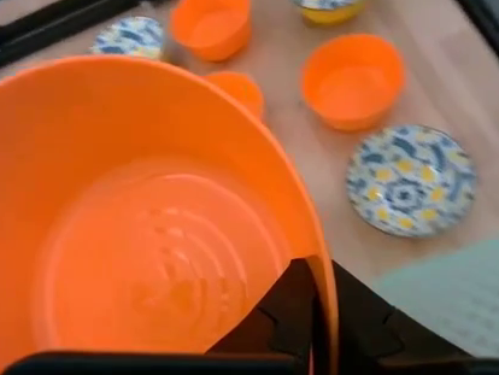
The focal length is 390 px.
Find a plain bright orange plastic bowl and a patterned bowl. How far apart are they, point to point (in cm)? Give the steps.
Plain bright orange plastic bowl: at (211, 13), depth ≈ 59.5 cm
Patterned bowl: at (412, 177), depth ≈ 43.4 cm
Offset in the image plane ≈ 36.3 cm
Depth offset = 59.5 - 43.4 = 16.1 cm
Distance = sqrt(offset in the image plane^2 + depth offset^2) = sqrt(36.3^2 + 16.1^2) = 39.7 cm
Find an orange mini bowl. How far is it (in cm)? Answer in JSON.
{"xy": [353, 81], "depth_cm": 50.1}
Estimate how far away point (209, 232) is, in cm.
13.8
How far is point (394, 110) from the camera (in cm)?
48.1
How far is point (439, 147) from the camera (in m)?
0.406
